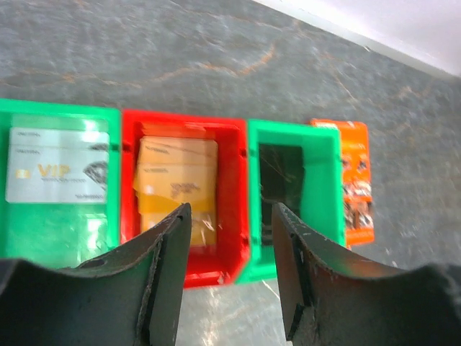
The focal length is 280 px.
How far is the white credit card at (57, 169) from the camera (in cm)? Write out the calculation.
Physical size ≈ 5.4 cm
Edge pixels: (55, 202), (59, 148)
Size in pixels = √((59 − 55)² + (202 − 148)²) = 54 px
Distance = focal length × physical size / size in pixels = 280 × 5.4 / 54 = 28.0 cm
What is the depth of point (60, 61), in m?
0.305
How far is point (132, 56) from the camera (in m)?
0.333
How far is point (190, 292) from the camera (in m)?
0.335
